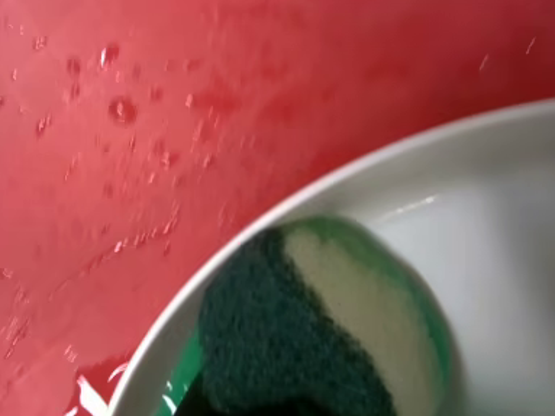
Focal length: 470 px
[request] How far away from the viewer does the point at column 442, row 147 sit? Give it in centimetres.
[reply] The camera is 8.9 cm from the point at column 442, row 147.
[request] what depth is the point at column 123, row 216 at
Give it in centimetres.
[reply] Roughly 10.2 cm from the viewpoint.
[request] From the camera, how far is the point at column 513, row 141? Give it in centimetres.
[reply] That's 8.9 cm.
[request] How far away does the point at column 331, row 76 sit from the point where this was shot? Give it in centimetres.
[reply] The camera is 9.5 cm from the point at column 331, row 76.
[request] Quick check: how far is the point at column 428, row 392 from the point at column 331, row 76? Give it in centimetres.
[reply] Looks like 6.6 cm.
